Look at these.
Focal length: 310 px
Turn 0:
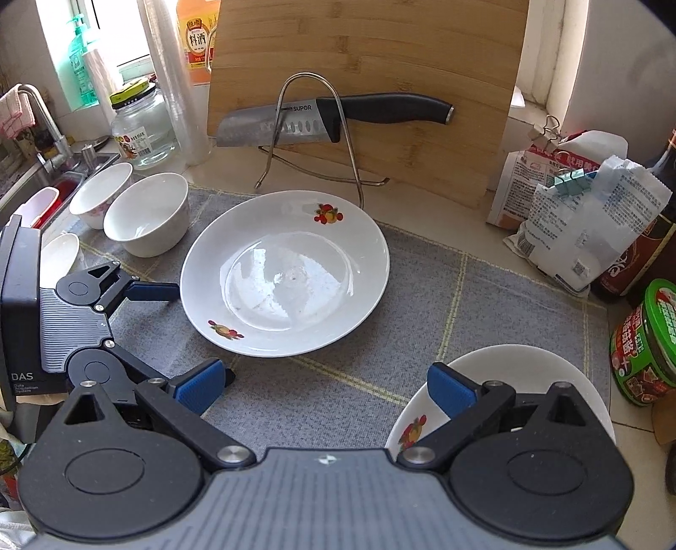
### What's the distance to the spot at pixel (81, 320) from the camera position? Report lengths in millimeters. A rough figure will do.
175 millimetres

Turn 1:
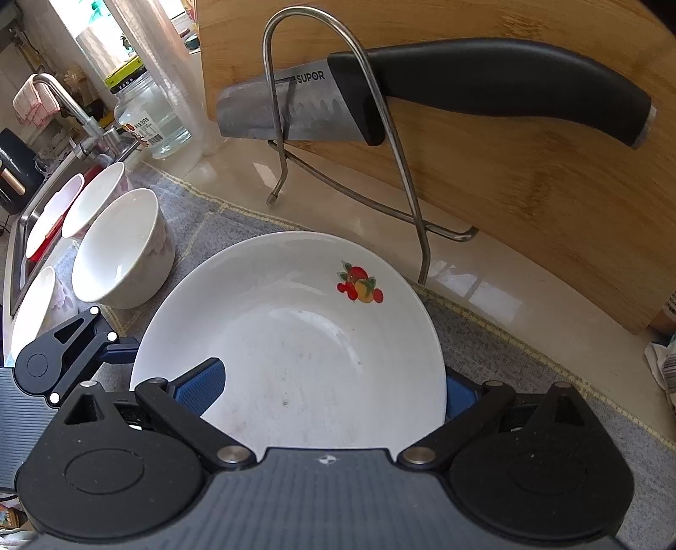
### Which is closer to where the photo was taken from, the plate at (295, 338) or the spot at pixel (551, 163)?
The spot at pixel (551, 163)

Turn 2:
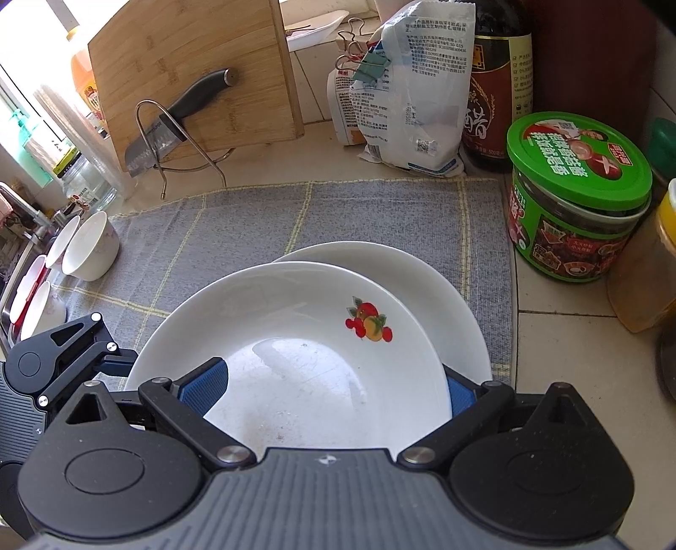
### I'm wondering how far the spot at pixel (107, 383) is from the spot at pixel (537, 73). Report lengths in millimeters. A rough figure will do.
484 millimetres

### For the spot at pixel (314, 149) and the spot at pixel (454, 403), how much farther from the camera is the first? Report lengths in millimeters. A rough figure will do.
240 millimetres

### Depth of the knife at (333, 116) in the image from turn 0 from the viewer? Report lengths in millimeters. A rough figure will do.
266 millimetres

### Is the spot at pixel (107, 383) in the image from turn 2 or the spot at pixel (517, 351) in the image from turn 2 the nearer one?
The spot at pixel (517, 351) in the image from turn 2

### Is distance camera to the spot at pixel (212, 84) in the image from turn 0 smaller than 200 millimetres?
No

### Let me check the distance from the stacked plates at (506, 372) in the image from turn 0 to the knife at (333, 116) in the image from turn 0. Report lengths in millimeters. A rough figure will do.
266 millimetres

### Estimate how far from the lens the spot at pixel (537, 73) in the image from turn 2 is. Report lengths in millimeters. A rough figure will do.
151 millimetres

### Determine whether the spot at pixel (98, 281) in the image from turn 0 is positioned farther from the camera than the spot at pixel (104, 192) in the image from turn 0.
No

